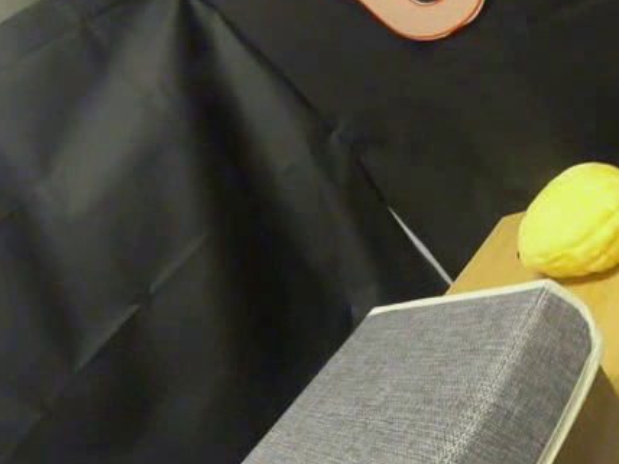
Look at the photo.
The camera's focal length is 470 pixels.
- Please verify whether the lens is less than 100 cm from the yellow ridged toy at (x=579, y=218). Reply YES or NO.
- YES.
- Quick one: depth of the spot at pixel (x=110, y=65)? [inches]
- Close to 42 in.
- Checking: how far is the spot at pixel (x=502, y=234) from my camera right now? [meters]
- Approximately 0.78 m.
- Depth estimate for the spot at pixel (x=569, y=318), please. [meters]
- It's roughly 0.24 m from the lens.
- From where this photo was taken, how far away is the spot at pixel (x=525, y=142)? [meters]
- 0.83 m, roughly.
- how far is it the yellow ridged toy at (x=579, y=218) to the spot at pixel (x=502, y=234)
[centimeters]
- Just about 32 cm.
